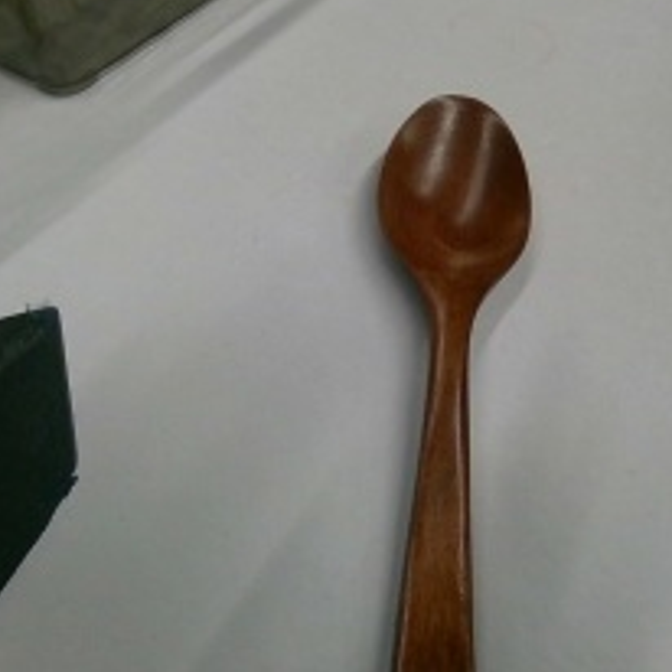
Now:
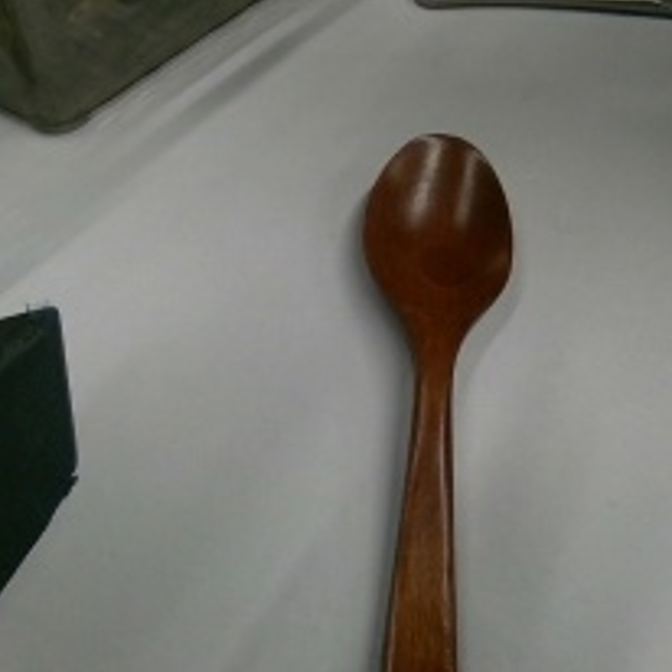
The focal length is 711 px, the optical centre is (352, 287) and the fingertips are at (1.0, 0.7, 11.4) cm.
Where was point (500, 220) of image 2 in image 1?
[518, 183]
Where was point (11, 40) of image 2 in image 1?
out of view
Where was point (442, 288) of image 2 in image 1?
[458, 253]
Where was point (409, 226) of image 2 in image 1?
[424, 190]
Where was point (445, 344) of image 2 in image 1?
[461, 308]
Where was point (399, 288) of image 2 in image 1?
[414, 253]
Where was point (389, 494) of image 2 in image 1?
[404, 463]
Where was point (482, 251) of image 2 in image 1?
[499, 215]
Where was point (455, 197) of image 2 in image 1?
[471, 160]
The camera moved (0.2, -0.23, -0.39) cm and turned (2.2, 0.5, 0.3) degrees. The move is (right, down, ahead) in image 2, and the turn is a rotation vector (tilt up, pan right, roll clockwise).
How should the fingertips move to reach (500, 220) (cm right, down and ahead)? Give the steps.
Same point in image 1: (518, 183)
Lens distortion: small
Corrected for the turn = (518, 183) rotated by (-2.2, -0.5, -0.3) degrees = (510, 210)
Shift in x = 510 - 500 = 10 px
Pixels from centre = 510 - 352 = 158 px
Depth = (focal length · move right - pixels from centre · move ahead) / shift = (711 · 0.2 - 158 · (-0.39)) / 10 = (142.2 - (-61.62)) / 10 = 203.82 / 10 = 20.4 cm
Right of the camera = (x - centre x) · depth / focal length = (500 - 352) · 20.4 / 711 = 4.2 cm
Down from the camera = (y - centre y) · depth / focal length = (220 - 287) · 20.4 / 711 = -1.9 cm
From the fingertips = (right, down, depth) - fingertips = (4.2, -1.9, 20.4) - (1.0, 0.7, 11.4) = (3.2, -2.6, 9.0) cm
Between the fingers? no
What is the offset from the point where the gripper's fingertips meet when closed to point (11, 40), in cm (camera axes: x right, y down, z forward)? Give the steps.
Same point in image 1: out of view, so can't triangulate
Depth by eye ≈ 20.7 cm
Right of the camera = (x - centre x) · depth / focal length = (11 - 352) · 20.7 / 711 = -9.9 cm
Down from the camera = (y - centre y) · depth / focal length = (40 - 287) · 20.7 / 711 = -7.2 cm
From the fingertips = (right, down, depth) - fingertips = (-9.9, -7.2, 20.7) - (1.0, 0.7, 11.4) = (-10.9, -7.9, 9.3) cm
Between the fingers? no
